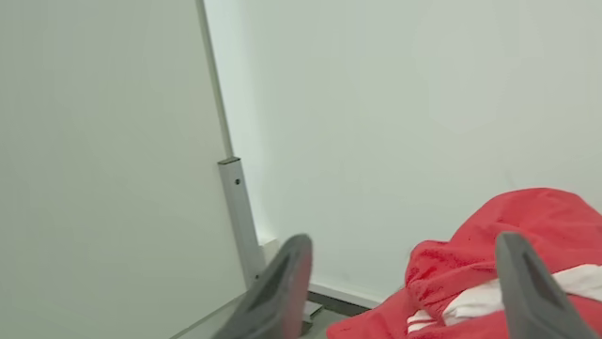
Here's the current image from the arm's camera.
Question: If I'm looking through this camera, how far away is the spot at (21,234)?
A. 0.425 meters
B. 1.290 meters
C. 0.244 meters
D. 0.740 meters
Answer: D.

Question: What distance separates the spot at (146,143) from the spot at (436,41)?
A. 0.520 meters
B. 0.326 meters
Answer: A.

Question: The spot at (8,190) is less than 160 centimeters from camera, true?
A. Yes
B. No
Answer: A.

